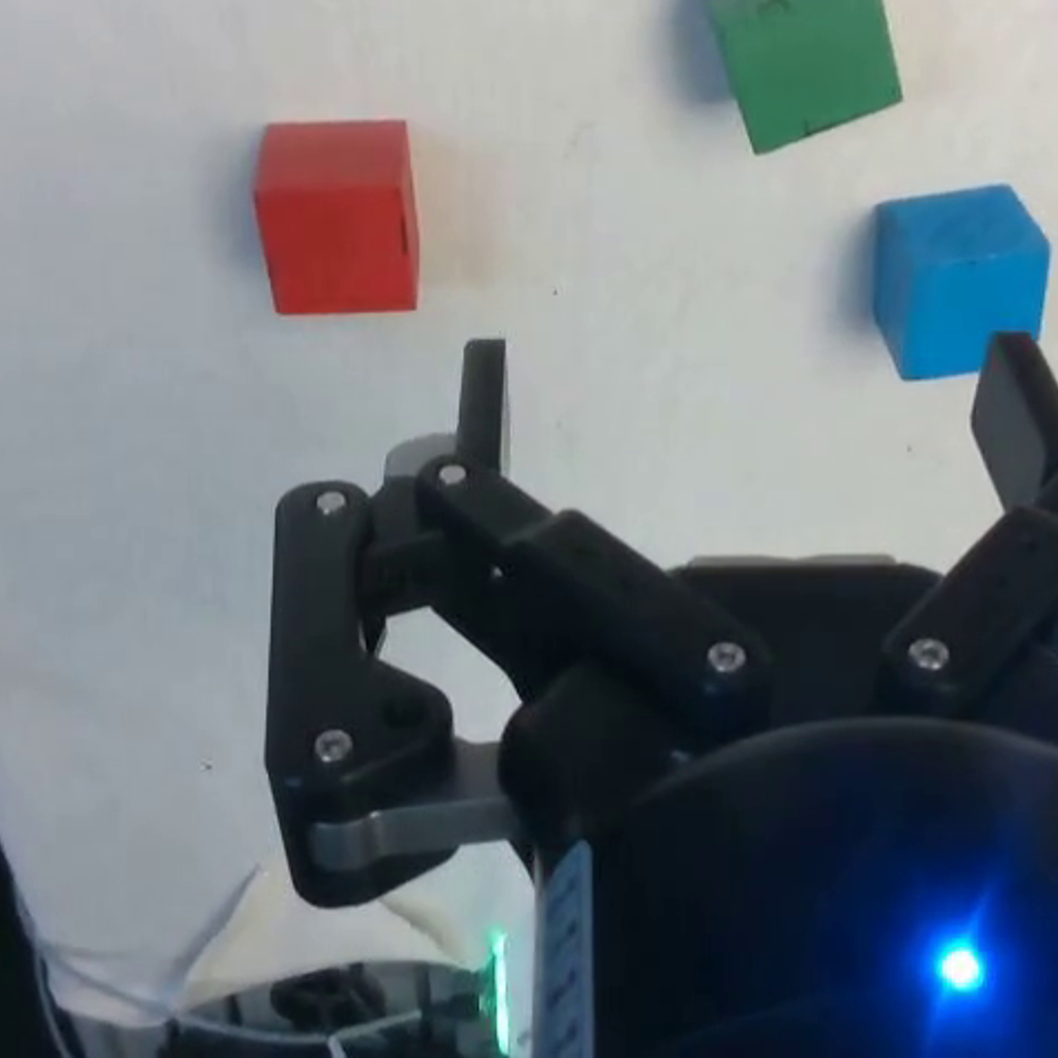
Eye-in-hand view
**Width of the red block located at (338, 220) greater than 7.2 centimeters?**
no

**how far away is the green block located at (810, 65) from the red block located at (338, 220)
Answer in cm.**
16.1 centimeters

